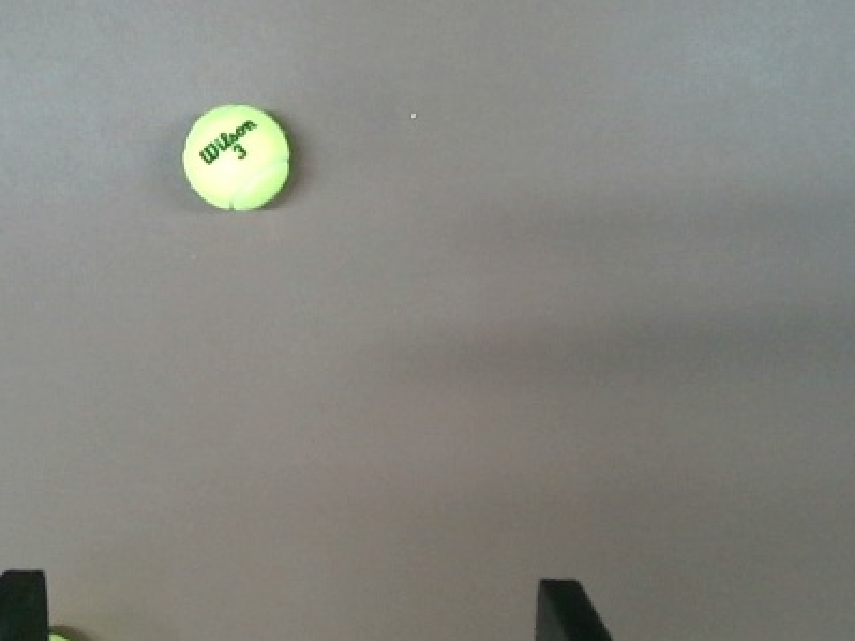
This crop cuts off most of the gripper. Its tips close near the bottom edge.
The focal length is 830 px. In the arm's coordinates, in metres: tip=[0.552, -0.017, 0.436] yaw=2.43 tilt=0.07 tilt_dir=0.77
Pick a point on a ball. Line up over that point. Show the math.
Ball: pixel (236, 157)
Going straight down, the gripper lands at: (335, 303)
Gap right in the picture ≈ -0.058 m
Gap up in the picture ≈ 0.103 m
Picture right, in the arm's axes = (cos(yaw), sin(yaw)) = (cos(2.43), sin(2.43)) = (-0.757, 0.653)
Picture up, in the arm's axes = (-sin(yaw), cos(yaw)) = (-0.653, -0.757)
Move = gap right × picture right + gap up × picture up = -0.058 × (-0.757, 0.653) + 0.103 × (-0.653, -0.757) = (-0.023, -0.116) m
New position = tip + move = (0.552, -0.017) + (-0.023, -0.116) = (0.529, -0.133) m
Distance to move = √((-0.023)² + (-0.116)²) = 0.118 m
Already lined up (within 0.02 m)? 0.118 ≥ 0.02, so no
